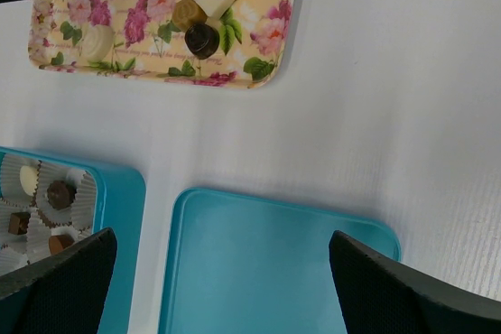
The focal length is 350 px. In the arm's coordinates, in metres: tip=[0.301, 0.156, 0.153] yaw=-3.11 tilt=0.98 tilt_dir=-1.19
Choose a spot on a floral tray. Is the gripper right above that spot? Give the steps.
Floral tray: pixel (149, 49)
Where the gripper would land: (305, 222)
Error right in the image ≈ -0.144 m
Error up in the image ≈ 0.158 m
Image right, in the arm's axes = (cos(yaw), sin(yaw)) = (cos(-3.11), sin(-3.11)) = (-1.000, -0.032)
Image up, in the arm's axes = (-sin(yaw), cos(yaw)) = (0.032, -1.000)
Move = error right · image right + error up · image up = -0.144 · (-1.000, -0.032) + 0.158 · (0.032, -1.000) = (0.149, -0.153) m
Target = tip + move = (0.301, 0.156) + (0.149, -0.153) = (0.450, 0.003) m
Distance to move = √(0.149² + (-0.153)²) = 0.214 m
Lined up (within 0.02 m)? 0.214 ≥ 0.02, so no
